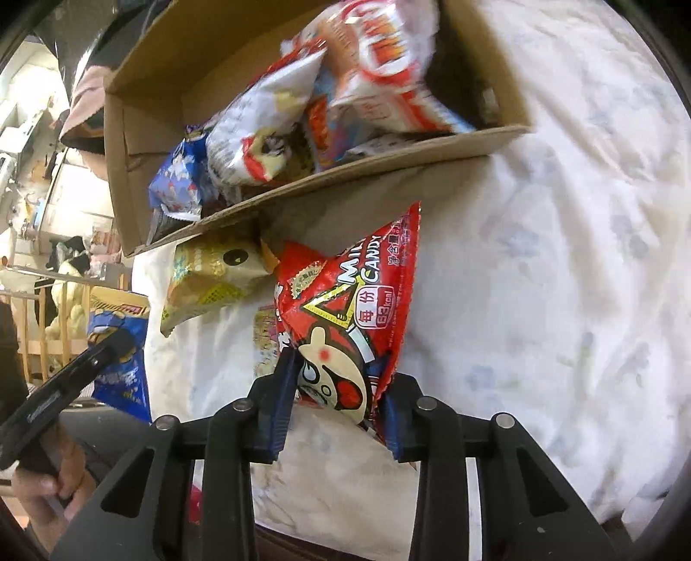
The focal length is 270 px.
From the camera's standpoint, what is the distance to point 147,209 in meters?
0.20

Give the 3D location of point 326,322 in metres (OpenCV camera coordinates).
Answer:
(-0.003, 0.013, 0.096)

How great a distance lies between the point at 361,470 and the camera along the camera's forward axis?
0.15m

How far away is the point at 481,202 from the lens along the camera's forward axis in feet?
0.44

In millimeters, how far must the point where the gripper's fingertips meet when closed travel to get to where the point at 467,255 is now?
92

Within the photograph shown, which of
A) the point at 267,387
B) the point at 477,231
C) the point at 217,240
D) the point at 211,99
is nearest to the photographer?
the point at 267,387

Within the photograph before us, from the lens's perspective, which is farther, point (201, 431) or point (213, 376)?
point (213, 376)

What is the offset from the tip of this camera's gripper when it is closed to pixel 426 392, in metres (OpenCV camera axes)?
(0.052, 0.024, 0.009)

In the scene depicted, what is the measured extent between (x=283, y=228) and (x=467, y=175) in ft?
0.45

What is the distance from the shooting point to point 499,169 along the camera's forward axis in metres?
0.13

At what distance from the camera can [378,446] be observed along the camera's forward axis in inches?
5.67

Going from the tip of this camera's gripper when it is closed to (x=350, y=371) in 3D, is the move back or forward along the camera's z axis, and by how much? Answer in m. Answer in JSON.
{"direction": "back", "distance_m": 0.039}

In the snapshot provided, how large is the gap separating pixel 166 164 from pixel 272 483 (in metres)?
0.27

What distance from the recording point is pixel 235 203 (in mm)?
169

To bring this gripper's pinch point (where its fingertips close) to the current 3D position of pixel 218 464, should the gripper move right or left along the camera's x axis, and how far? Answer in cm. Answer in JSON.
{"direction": "left", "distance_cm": 3.0}

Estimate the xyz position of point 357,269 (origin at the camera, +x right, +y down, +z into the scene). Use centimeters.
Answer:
(0.8, -0.7, 9.7)

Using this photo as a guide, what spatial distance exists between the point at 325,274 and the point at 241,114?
0.299 ft

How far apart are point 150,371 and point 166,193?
259 millimetres

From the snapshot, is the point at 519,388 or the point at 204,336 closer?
the point at 519,388

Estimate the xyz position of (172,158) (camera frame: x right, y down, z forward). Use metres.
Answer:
(-0.122, -0.097, 0.156)

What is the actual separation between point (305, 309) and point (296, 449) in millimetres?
133

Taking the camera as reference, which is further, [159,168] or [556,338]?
[159,168]

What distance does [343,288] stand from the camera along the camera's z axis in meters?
0.10

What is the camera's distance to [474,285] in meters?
0.13

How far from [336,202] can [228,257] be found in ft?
0.27

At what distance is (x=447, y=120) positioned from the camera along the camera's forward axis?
0.09 m

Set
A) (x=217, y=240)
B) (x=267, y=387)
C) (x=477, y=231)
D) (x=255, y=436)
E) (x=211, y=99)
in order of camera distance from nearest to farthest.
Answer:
(x=255, y=436), (x=267, y=387), (x=477, y=231), (x=217, y=240), (x=211, y=99)
